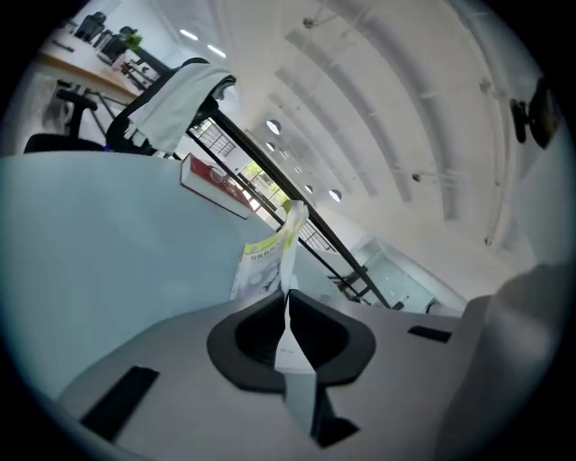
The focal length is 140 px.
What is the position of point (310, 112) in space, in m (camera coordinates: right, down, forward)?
(0.788, -3.915, 3.787)

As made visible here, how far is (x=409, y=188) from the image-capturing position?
323.0cm

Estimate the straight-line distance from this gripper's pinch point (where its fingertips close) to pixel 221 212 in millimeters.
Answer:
384

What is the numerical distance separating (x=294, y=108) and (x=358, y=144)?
268.8cm

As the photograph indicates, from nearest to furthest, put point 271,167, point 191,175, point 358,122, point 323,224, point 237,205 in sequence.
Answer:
point 191,175
point 237,205
point 271,167
point 323,224
point 358,122

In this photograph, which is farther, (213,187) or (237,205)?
(237,205)

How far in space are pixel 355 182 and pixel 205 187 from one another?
6.24 m

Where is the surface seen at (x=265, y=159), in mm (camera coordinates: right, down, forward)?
(-133, -422, 800)

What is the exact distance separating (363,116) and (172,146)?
399.9 centimetres

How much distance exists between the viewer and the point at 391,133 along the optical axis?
2415 millimetres

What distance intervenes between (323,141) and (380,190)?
115.03 inches

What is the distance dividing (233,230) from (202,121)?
52.4cm

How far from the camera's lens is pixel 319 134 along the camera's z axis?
4.52 metres

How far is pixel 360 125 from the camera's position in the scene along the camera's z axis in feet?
9.87

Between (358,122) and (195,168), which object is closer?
(195,168)

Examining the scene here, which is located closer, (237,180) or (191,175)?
(191,175)

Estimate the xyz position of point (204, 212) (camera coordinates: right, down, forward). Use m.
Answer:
(-0.219, -0.039, 0.328)

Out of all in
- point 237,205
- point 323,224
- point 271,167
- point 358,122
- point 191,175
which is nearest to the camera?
point 191,175

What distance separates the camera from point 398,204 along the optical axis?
4189 mm

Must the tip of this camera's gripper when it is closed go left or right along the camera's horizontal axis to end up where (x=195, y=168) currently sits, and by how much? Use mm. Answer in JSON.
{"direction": "left", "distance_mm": 266}

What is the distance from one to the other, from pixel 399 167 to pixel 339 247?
384.5 cm

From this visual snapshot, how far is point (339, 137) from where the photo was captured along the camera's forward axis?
4.10 metres

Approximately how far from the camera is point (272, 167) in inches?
32.42

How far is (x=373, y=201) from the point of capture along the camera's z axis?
5176mm

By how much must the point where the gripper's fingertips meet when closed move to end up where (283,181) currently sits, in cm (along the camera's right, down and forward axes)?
(-2.8, -35.2, 75.9)

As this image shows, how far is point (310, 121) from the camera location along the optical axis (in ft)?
13.81
